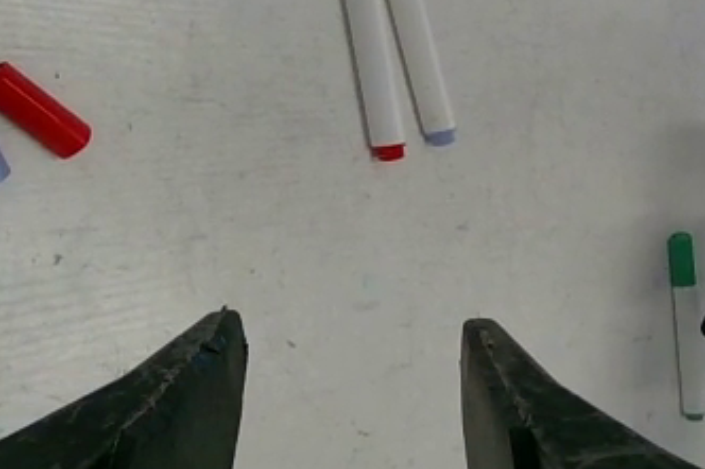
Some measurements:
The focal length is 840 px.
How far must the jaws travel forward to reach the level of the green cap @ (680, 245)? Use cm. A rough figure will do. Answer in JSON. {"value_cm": 22}
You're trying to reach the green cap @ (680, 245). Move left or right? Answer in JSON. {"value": "right"}
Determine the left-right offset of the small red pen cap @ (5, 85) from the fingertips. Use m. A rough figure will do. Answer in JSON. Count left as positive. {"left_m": 0.10}
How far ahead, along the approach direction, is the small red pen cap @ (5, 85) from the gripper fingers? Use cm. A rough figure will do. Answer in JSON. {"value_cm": 9}
